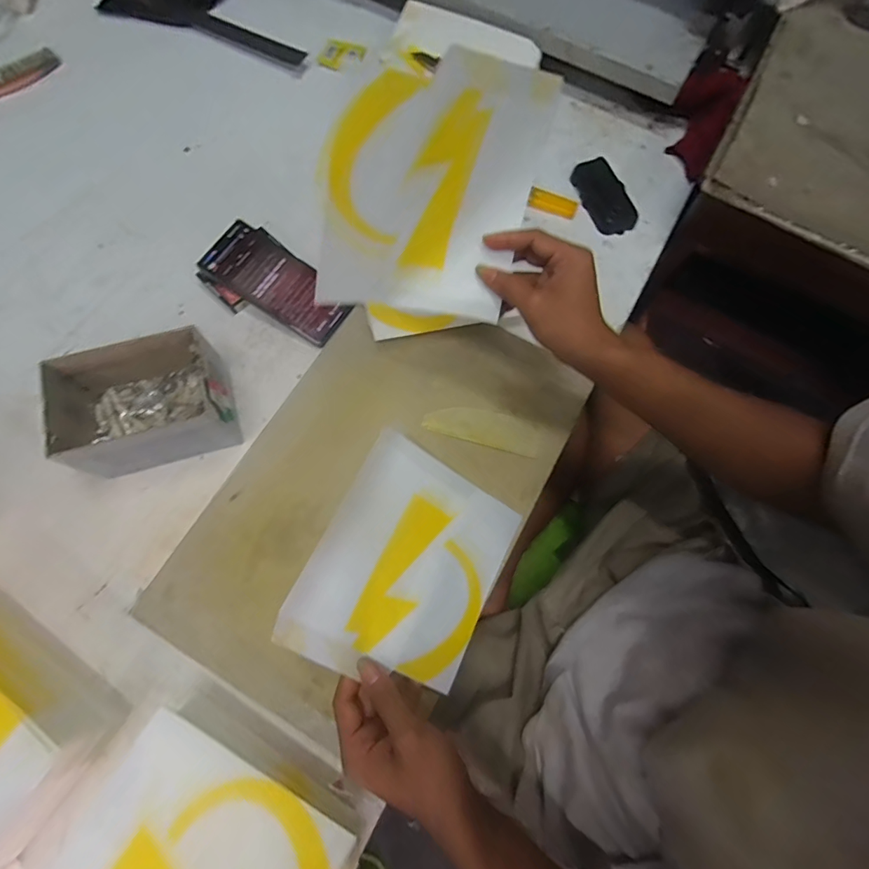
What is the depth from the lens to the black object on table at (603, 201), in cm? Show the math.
Edges: (585, 161), (623, 234)
Actual size across the line of sight ≈ 10.4 cm
Size in the image = √((623 - 585)² + (234 - 161)²) = 82 px
Focal length ≈ 450 px
Distance from the camera = focal length × actual size / size in the image = 450 × 10.4 / 82 = 57.1 cm
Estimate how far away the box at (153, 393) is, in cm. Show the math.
Edges: (43, 427), (231, 383)
Actual size across the line of sight ≈ 18.7 cm
Size in the image = √((231 - 43)² + (427 - 383)²) = 193 px
Distance from the camera = focal length × actual size / size in the image = 450 × 18.7 / 193 = 43.6 cm
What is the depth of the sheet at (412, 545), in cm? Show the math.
Edges: (448, 466), (347, 676)
Actual size across the line of sight ≈ 20.4 cm
Size in the image = √((448 - 347)² + (676 - 466)²) = 233 px
Distance from the camera = focal length × actual size / size in the image = 450 × 20.4 / 233 = 39.4 cm
